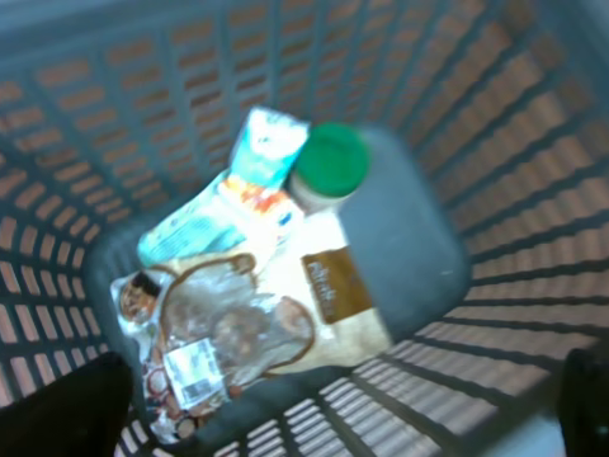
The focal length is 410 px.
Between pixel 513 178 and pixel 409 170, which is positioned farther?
pixel 409 170

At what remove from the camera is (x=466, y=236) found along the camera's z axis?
42.6 cm

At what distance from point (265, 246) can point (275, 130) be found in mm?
113

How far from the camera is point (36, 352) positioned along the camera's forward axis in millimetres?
285

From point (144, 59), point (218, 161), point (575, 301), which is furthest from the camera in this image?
point (218, 161)

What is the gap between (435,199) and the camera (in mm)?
445

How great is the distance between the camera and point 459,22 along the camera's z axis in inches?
12.01

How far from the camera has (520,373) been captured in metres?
0.227

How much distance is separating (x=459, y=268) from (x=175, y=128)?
12.37 inches

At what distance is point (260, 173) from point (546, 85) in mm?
233

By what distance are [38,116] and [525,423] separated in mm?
301

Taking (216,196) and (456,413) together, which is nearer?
(456,413)

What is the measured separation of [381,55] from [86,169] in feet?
0.800

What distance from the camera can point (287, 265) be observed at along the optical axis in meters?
0.402

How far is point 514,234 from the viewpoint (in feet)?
1.187

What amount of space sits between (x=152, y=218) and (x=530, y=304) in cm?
34.4

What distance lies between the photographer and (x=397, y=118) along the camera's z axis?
42.5 centimetres

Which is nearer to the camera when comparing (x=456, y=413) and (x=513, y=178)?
(x=456, y=413)

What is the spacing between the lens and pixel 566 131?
276 millimetres

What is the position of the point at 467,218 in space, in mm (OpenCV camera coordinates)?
(168, -10, 413)

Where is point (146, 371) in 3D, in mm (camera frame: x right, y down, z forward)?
(-135, 123, 362)

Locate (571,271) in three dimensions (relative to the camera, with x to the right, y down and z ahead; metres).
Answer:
(0.207, 0.033, 0.303)

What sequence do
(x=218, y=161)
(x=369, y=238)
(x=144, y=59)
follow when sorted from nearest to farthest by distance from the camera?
(x=144, y=59)
(x=218, y=161)
(x=369, y=238)
